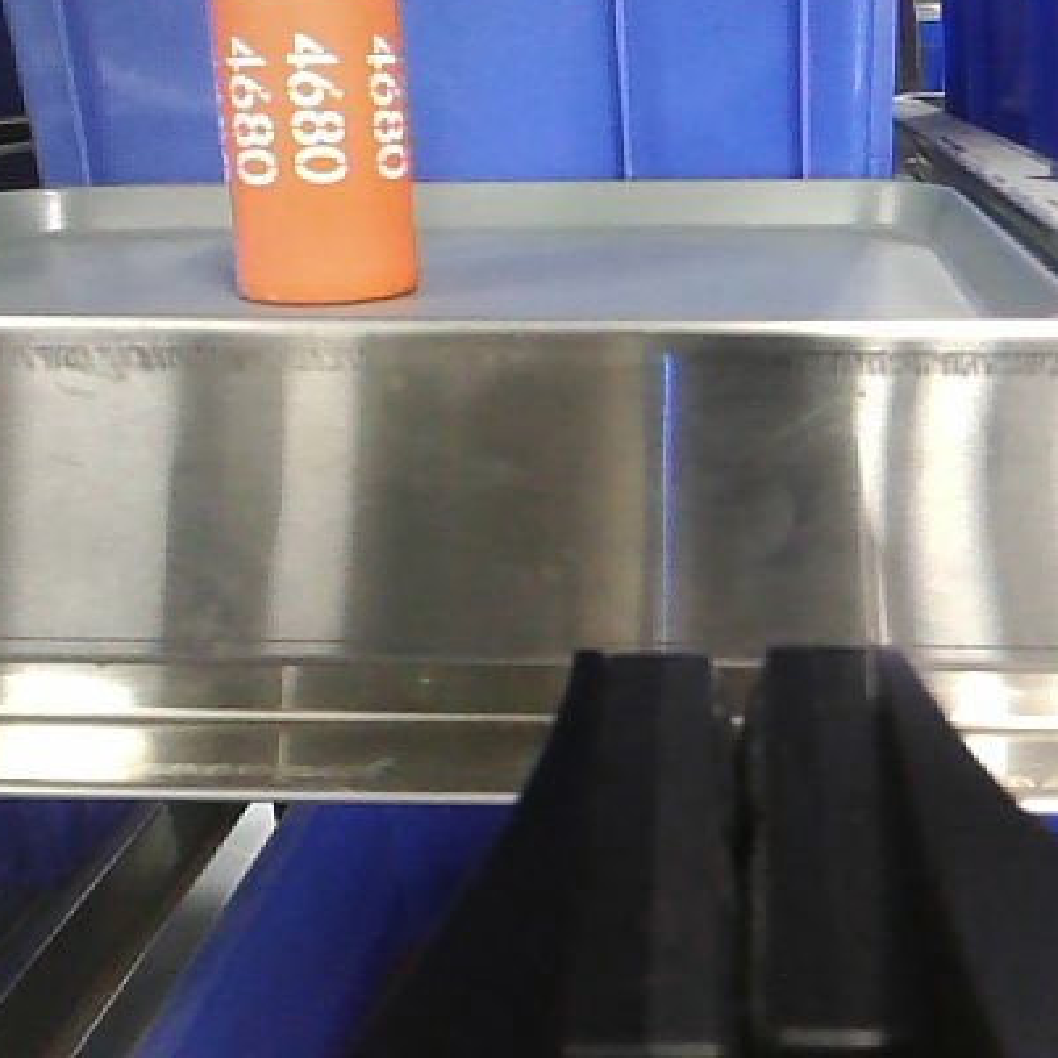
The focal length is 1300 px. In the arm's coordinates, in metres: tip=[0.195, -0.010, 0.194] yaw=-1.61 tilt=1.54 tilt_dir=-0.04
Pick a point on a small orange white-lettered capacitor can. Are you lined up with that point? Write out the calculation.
Small orange white-lettered capacitor can: at (311, 77)
Spot straight below the gripper: (723, 707)
Gap right in the picture ≈ -0.096 m
Gap up in the picture ≈ 0.222 m
Picture right, in the arm's axes = (cos(yaw), sin(yaw)) = (cos(-1.61), sin(-1.61)) = (-0.039, -0.999)
Picture up, in the arm's axes = (-sin(yaw), cos(yaw)) = (0.999, -0.039)
Move = gap right * picture right + gap up * picture up = -0.096 * (-0.039, -0.999) + 0.222 * (0.999, -0.039) = (0.226, 0.087) m
New position = tip + move = (0.195, -0.010) + (0.226, 0.087) = (0.421, 0.077) m
Distance to move = sqrt(0.226^2 + 0.087^2) = 0.242 m
Lined up (within 0.02 m)? 0.242 >= 0.02, so no
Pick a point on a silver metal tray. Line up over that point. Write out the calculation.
Silver metal tray: at (593, 248)
Spot straight below the gripper: (723, 707)
Gap right in the picture ≈ -0.041 m
Gap up in the picture ≈ 0.316 m
Picture right, in the arm's axes = (cos(yaw), sin(yaw)) = (cos(-1.61), sin(-1.61)) = (-0.039, -0.999)
Picture up, in the arm's axes = (-sin(yaw), cos(yaw)) = (0.999, -0.039)
Move = gap right * picture right + gap up * picture up = -0.041 * (-0.039, -0.999) + 0.316 * (0.999, -0.039) = (0.317, 0.029) m
New position = tip + move = (0.195, -0.010) + (0.317, 0.029) = (0.512, 0.019) m
Distance to move = sqrt(0.317^2 + 0.029^2) = 0.318 m
Lined up before the move (within 0.02 m)? 0.318 >= 0.02, so no
